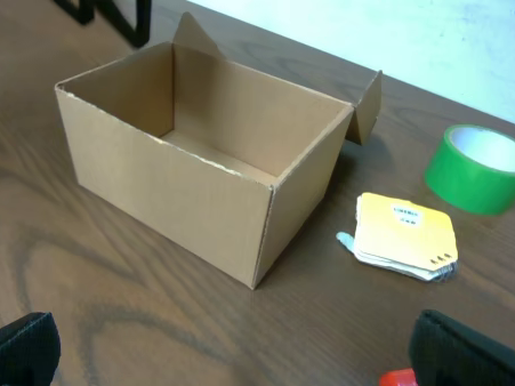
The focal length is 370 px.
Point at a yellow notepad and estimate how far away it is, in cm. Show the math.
Position in the image: (403, 241)
Edges: (358, 223), (457, 252)
Size in pixels = sqrt((457 - 358)**2 + (252 - 223)**2) = 103 px
True size ~ 7.9 cm
Depth = focal length * true size / size in pixels = 370 * 7.9 / 103 = 28.4 cm
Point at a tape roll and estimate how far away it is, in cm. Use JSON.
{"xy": [472, 173], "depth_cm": 34.4}
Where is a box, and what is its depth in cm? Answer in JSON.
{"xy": [206, 141], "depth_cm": 40.9}
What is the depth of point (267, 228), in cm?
24.1
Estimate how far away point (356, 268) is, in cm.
30.1
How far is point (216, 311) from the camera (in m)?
0.262
